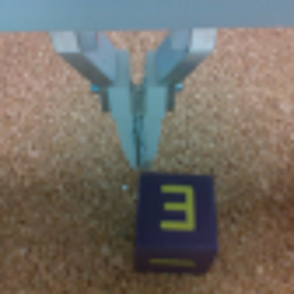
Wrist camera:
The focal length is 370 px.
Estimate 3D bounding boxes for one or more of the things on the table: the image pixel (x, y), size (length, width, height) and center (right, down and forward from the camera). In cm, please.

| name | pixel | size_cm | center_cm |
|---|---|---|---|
| purple cube | [176, 225] | [3.7, 3.3, 3.5] | [1.2, 3.6, 17.2] |

